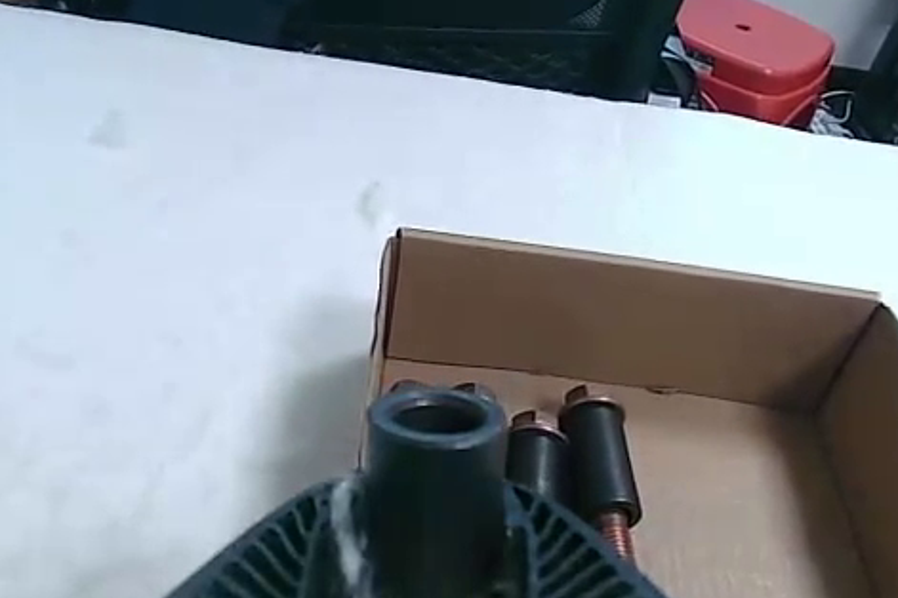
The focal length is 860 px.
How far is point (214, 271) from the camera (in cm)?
31.2
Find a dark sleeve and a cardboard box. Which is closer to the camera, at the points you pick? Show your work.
Dark sleeve: pixel (433, 456), depth: about 11.1 cm
Cardboard box: pixel (633, 311), depth: about 27.6 cm
Depths: 11.1 < 27.6
Closer to the camera: dark sleeve
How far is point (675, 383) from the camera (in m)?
0.298
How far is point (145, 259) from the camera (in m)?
0.311
